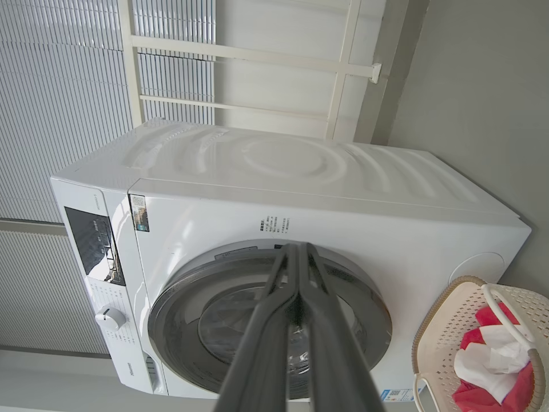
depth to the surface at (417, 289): 55.1 cm
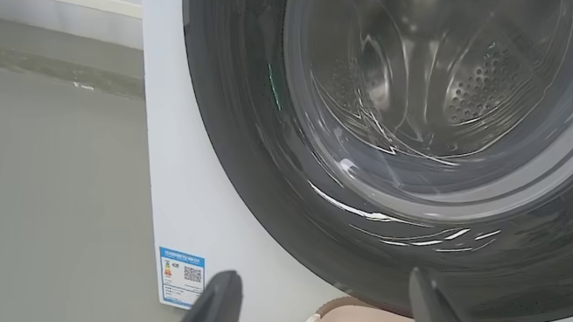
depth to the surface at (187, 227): 65.6 cm
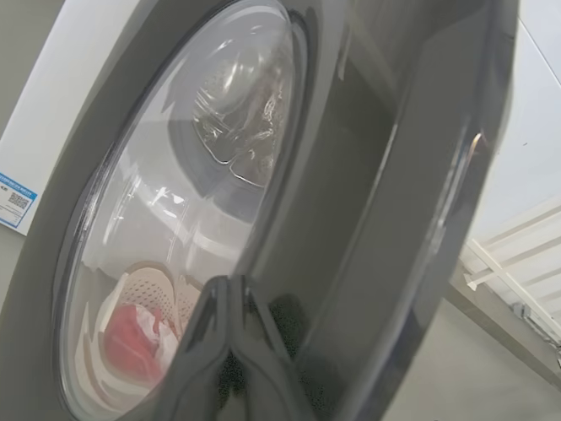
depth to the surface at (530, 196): 59.6 cm
